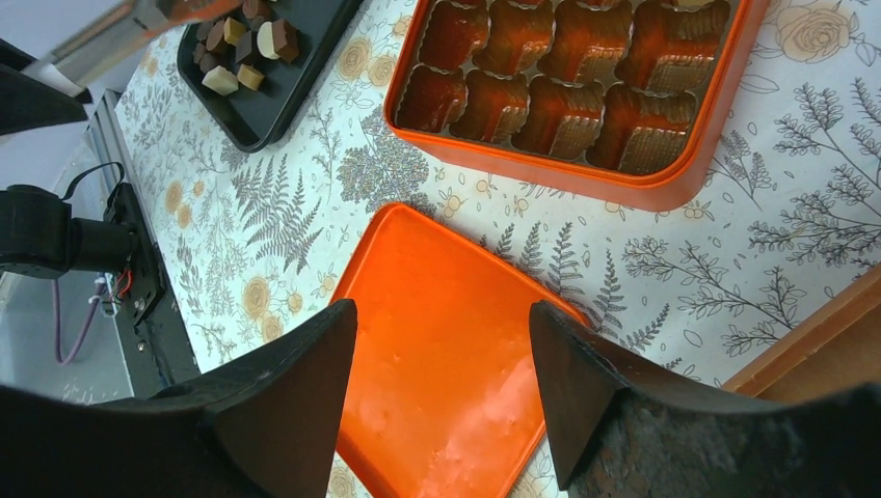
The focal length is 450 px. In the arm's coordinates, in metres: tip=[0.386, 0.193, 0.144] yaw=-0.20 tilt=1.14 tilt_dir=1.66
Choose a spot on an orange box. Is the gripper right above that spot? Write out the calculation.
Orange box: pixel (665, 73)
Spot straight below the gripper: (568, 320)
Offset right in the image ≈ 0.063 m
Offset up in the image ≈ 0.135 m
Image right, in the arm's axes = (cos(yaw), sin(yaw)) = (cos(-0.20), sin(-0.20)) = (0.980, -0.199)
Image up, in the arm's axes = (-sin(yaw), cos(yaw)) = (0.199, 0.980)
Move = offset right × image right + offset up × image up = 0.063 × (0.980, -0.199) + 0.135 × (0.199, 0.980) = (0.089, 0.120) m
Target = tip + move = (0.386, 0.193) + (0.089, 0.120) = (0.475, 0.313) m
Length of the move = √(0.089² + 0.120²) = 0.149 m
Lined up (within 0.02 m)? 0.149 ≥ 0.02, so no
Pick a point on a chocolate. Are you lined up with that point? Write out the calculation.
Chocolate: pixel (286, 46)
Spot straight below the gripper: (568, 320)
Offset right in the image ≈ -0.251 m
Offset up in the image ≈ 0.263 m
Image right, in the arm's axes = (cos(yaw), sin(yaw)) = (cos(-0.20), sin(-0.20)) = (0.980, -0.199)
Image up, in the arm's axes = (-sin(yaw), cos(yaw)) = (0.199, 0.980)
Move = offset right × image right + offset up × image up = -0.251 × (0.980, -0.199) + 0.263 × (0.199, 0.980) = (-0.194, 0.308) m
Target = tip + move = (0.386, 0.193) + (-0.194, 0.308) = (0.192, 0.501) m
Length of the move = √((-0.194)² + 0.308²) = 0.364 m
Lined up (within 0.02 m)? 0.364 ≥ 0.02, so no
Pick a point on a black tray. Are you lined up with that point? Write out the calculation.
Black tray: pixel (251, 113)
Spot straight below the gripper: (568, 320)
Offset right in the image ≈ -0.323 m
Offset up in the image ≈ 0.221 m
Image right, in the arm's axes = (cos(yaw), sin(yaw)) = (cos(-0.20), sin(-0.20)) = (0.980, -0.199)
Image up, in the arm's axes = (-sin(yaw), cos(yaw)) = (0.199, 0.980)
Move = offset right × image right + offset up × image up = -0.323 × (0.980, -0.199) + 0.221 × (0.199, 0.980) = (-0.273, 0.281) m
Target = tip + move = (0.386, 0.193) + (-0.273, 0.281) = (0.113, 0.474) m
Length of the move = √((-0.273)² + 0.281²) = 0.392 m
Lined up (within 0.02 m)? 0.392 ≥ 0.02, so no
